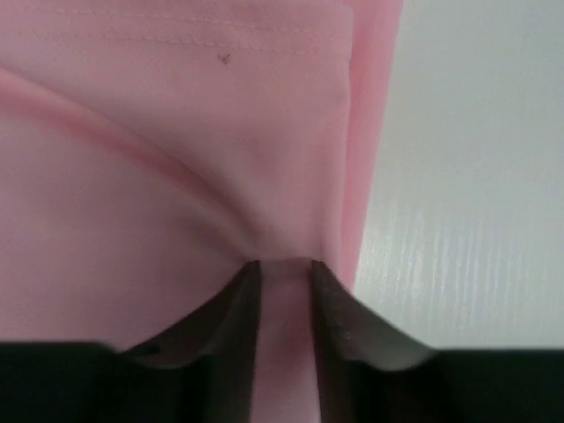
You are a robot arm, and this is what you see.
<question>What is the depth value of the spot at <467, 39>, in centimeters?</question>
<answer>Around 18.3 cm</answer>
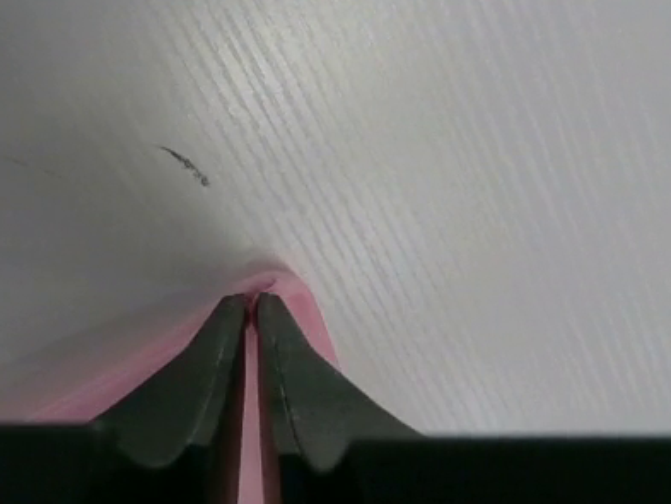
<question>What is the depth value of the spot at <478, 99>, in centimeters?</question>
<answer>Around 16.4 cm</answer>
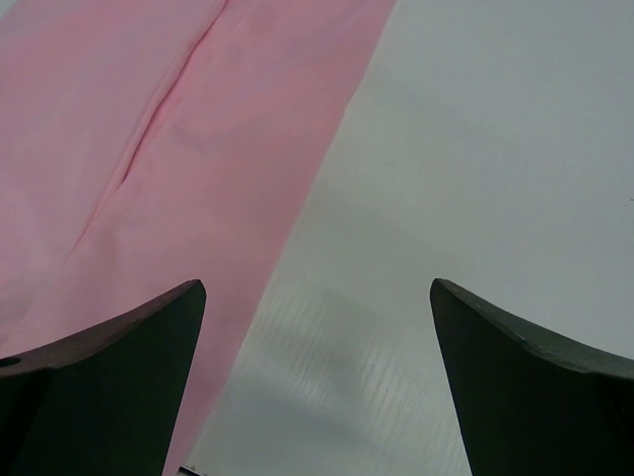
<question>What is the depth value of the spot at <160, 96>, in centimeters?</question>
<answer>Around 25.3 cm</answer>
